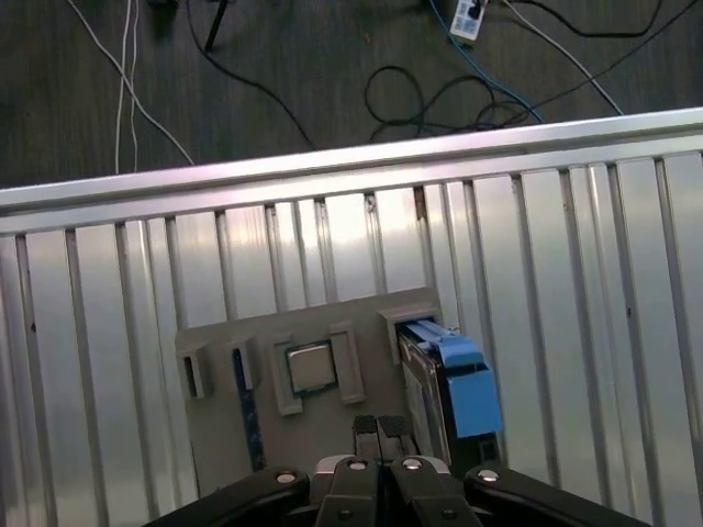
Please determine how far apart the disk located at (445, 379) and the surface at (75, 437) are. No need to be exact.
about 312 millimetres
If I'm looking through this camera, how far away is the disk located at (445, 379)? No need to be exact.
about 191 millimetres
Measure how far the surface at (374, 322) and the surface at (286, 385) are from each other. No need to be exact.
about 82 millimetres
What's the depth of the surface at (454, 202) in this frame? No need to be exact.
about 351 millimetres
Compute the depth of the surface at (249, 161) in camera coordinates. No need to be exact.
about 348 millimetres
